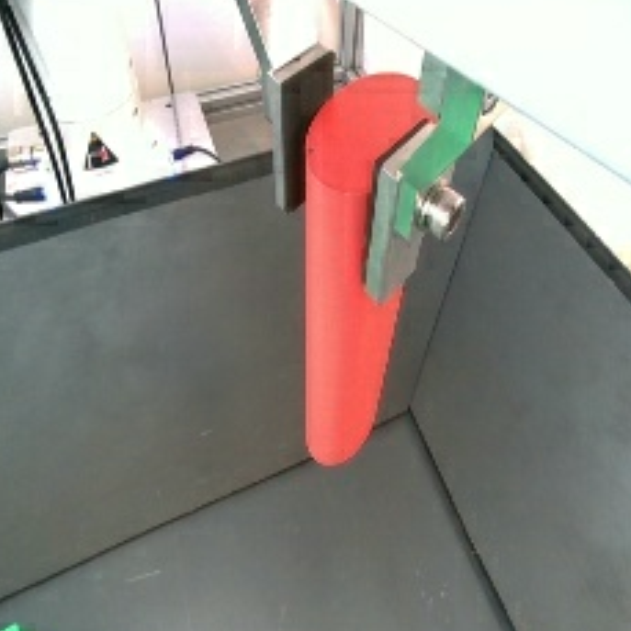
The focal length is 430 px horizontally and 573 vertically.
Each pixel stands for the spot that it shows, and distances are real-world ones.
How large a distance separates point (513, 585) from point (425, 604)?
7.5 centimetres

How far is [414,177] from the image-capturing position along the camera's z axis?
0.107 m

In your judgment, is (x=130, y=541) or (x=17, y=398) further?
(x=130, y=541)

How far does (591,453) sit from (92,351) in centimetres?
41.4

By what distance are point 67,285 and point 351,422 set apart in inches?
10.49

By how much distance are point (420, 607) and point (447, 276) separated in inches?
9.46

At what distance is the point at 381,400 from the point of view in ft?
1.453

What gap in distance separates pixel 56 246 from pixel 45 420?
4.23 inches

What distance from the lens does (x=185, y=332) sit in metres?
0.379

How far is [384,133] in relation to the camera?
0.453 feet

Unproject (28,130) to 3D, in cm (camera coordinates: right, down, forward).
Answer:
(-46.3, -22.4, 69.0)

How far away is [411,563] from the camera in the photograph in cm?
38.7

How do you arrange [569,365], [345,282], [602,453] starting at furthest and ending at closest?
1. [569,365]
2. [602,453]
3. [345,282]

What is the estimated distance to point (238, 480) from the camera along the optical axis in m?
0.406

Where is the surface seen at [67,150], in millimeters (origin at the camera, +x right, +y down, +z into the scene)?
(-267, -134, 459)

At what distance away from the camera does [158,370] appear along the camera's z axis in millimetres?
375

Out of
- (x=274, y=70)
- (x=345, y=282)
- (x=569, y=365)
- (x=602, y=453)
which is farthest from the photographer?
(x=569, y=365)

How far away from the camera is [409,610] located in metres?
0.368

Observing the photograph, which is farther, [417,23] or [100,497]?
[100,497]

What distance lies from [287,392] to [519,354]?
8.56 inches

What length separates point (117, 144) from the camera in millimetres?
480

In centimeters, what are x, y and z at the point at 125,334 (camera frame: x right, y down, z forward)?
(-16.1, 1.2, 36.4)
